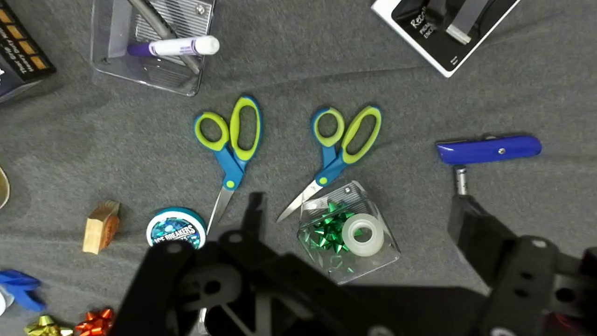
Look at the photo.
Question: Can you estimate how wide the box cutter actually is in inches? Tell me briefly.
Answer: I'd put it at 1.3in.

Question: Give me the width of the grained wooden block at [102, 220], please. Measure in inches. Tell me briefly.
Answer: Approximately 1.6in.

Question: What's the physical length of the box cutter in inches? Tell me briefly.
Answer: 5.3in, roughly.

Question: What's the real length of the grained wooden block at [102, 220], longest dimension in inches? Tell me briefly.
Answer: 2.5in, roughly.

